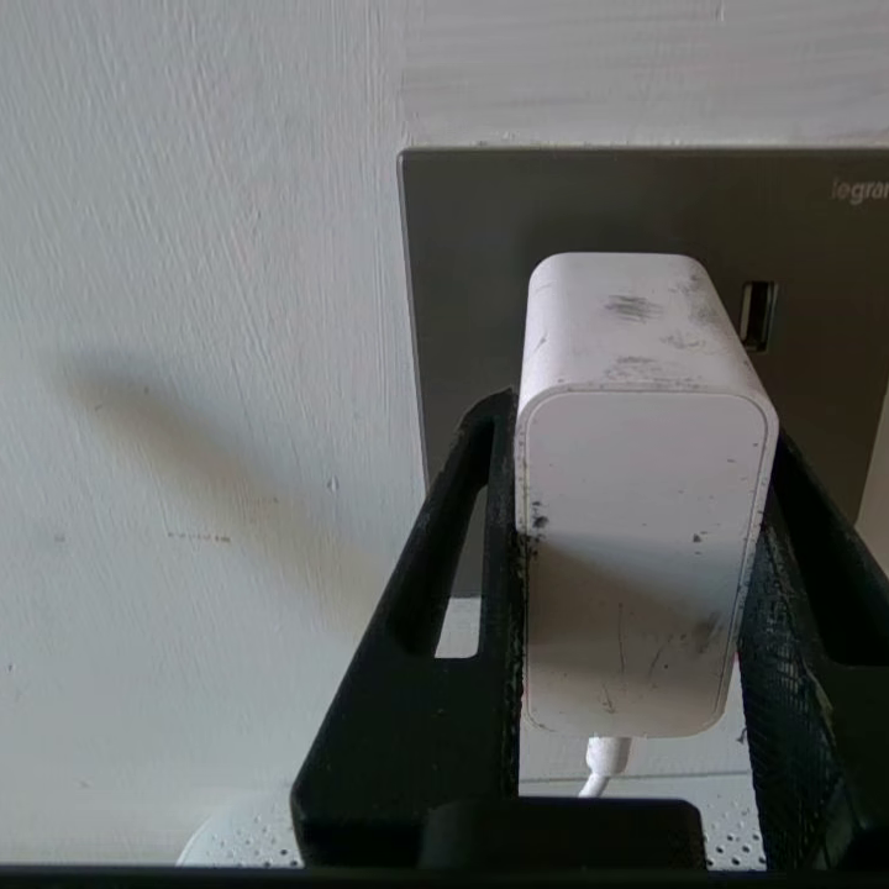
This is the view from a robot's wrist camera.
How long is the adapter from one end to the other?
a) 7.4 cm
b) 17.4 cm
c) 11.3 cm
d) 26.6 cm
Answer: a
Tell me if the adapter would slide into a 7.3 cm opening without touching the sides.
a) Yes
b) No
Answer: a
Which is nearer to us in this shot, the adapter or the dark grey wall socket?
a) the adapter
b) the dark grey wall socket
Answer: a
